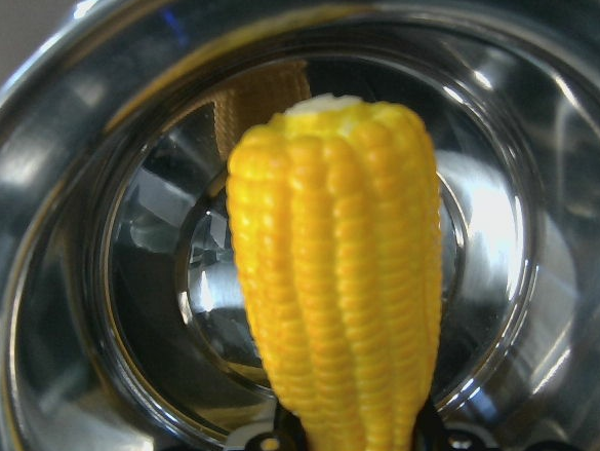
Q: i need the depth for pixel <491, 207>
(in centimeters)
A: It's roughly 21.3 cm from the lens.
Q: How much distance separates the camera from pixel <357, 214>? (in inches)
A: 4.0 in from the camera.
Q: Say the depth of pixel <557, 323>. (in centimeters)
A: Somewhere near 20.4 cm.
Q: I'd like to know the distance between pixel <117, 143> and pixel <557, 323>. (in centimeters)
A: Estimated: 19.1 cm.
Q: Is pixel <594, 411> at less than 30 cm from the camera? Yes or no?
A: yes
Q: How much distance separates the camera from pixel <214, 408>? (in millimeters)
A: It's roughly 214 mm from the lens.
